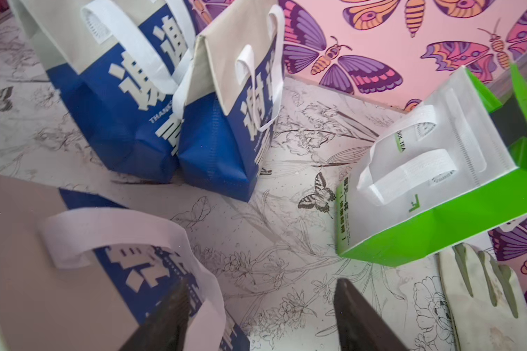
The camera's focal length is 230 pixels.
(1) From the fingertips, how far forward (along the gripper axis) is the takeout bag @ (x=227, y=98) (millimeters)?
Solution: 177
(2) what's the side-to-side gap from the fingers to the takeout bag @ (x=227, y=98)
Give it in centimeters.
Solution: left by 3.7
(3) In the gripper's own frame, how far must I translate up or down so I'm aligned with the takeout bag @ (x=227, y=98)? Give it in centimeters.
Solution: up by 3.4
